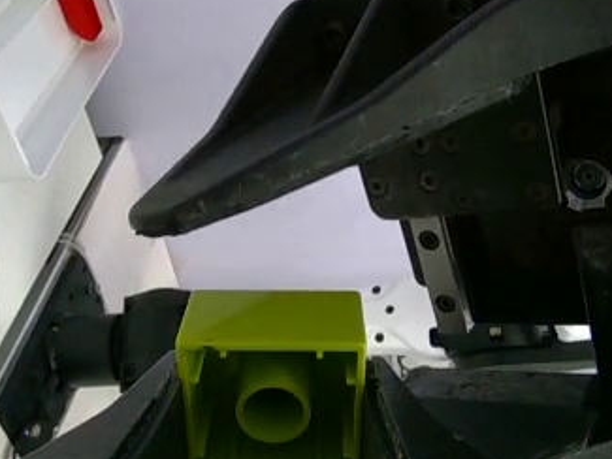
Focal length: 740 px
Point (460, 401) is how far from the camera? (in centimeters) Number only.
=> 17.7
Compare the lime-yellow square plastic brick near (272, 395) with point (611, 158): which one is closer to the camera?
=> lime-yellow square plastic brick near (272, 395)
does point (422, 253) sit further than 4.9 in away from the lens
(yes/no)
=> Yes
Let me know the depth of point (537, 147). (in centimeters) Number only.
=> 16.6
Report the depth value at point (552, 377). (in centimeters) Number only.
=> 17.6
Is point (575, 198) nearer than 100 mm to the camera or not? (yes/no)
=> No
